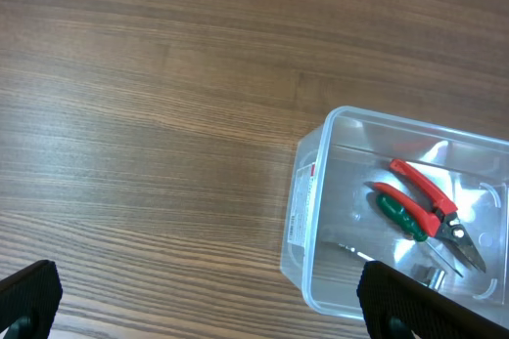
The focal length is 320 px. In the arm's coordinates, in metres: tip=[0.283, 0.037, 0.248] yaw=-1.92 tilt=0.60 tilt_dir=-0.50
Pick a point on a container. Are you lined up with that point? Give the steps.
Container: at (471, 162)
Spot straight below the gripper: (186, 225)
Offset right in the picture ~ 0.355 m
Offset up in the picture ~ 0.079 m
Picture right, in the arm's axes = (cos(yaw), sin(yaw)) = (cos(-1.92), sin(-1.92)) = (-0.342, -0.940)
Picture up, in the arm's axes = (-sin(yaw), cos(yaw)) = (0.940, -0.342)
Move = offset right * picture right + offset up * picture up = 0.355 * (-0.342, -0.940) + 0.079 * (0.940, -0.342) = (-0.047, -0.361) m
Target = tip + move = (0.283, 0.037) + (-0.047, -0.361) = (0.236, -0.324) m
Distance to move = sqrt((-0.047)**2 + (-0.361)**2) = 0.364 m
Lined up (within 0.02 m)? 0.364 >= 0.02, so no
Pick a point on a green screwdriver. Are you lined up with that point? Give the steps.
Green screwdriver: at (393, 210)
Spot straight below the gripper: (186, 225)
Offset right in the picture ~ 0.242 m
Offset up in the picture ~ 0.019 m
Picture right, in the arm's axes = (cos(yaw), sin(yaw)) = (cos(-1.92), sin(-1.92)) = (-0.342, -0.940)
Picture up, in the arm's axes = (-sin(yaw), cos(yaw)) = (0.940, -0.342)
Move = offset right * picture right + offset up * picture up = 0.242 * (-0.342, -0.940) + 0.019 * (0.940, -0.342) = (-0.065, -0.234) m
Target = tip + move = (0.283, 0.037) + (-0.065, -0.234) = (0.218, -0.197) m
Distance to move = sqrt((-0.065)**2 + (-0.234)**2) = 0.243 m
Lined up (within 0.02 m)? 0.243 >= 0.02, so no
